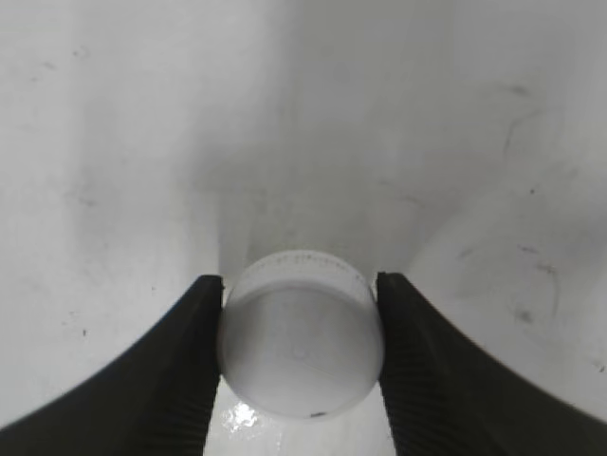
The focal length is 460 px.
measured depth of the cap at (300,345): 10.3 centimeters
range to pixel (413,107): 11.5 centimeters
pixel (476,71) depth: 11.2 centimeters
direct distance the cap at (300,345)–pixel (413,107): 6.3 centimeters
